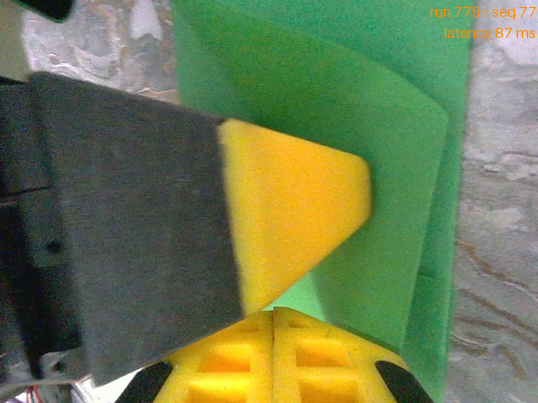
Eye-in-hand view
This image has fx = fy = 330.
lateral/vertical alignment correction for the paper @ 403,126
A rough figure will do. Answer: right by 3 centimeters, then up by 6 centimeters
